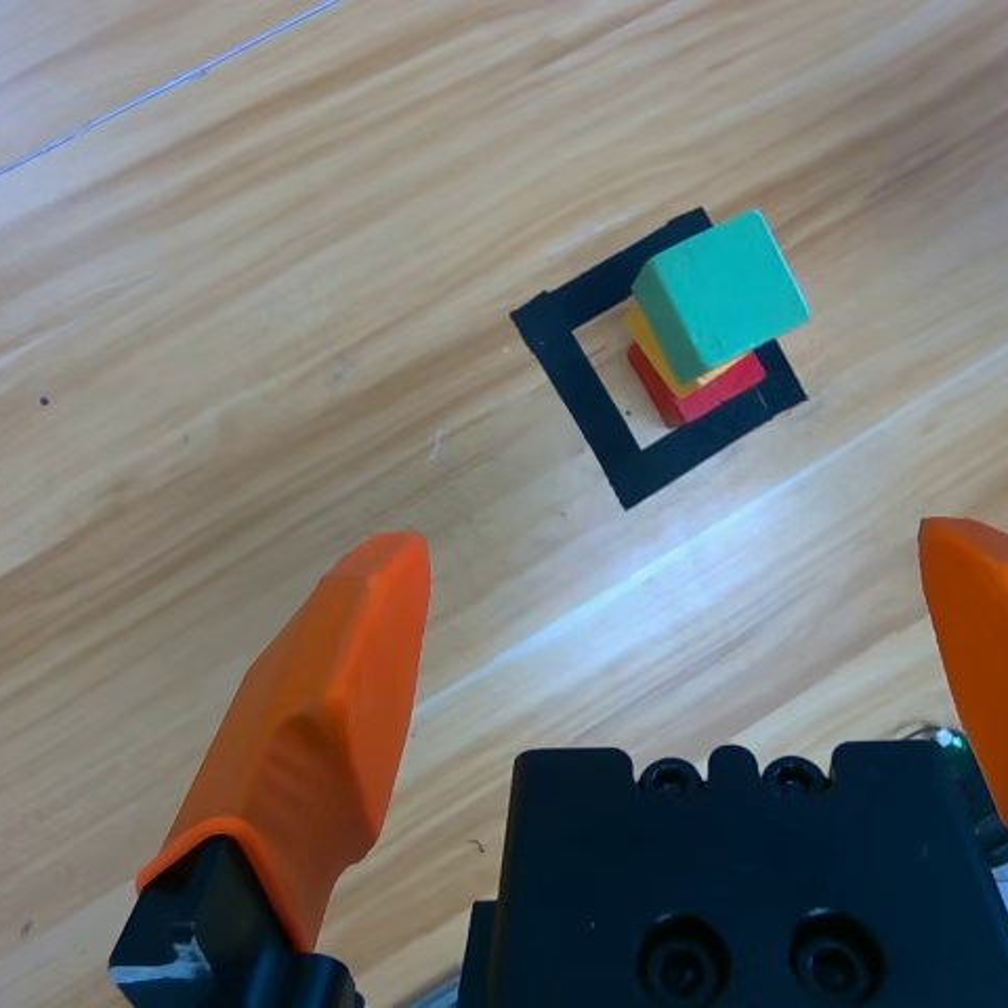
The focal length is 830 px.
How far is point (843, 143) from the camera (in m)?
0.389
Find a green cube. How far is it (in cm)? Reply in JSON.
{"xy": [719, 295], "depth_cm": 26.2}
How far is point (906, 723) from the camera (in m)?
0.403
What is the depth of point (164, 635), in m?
0.355
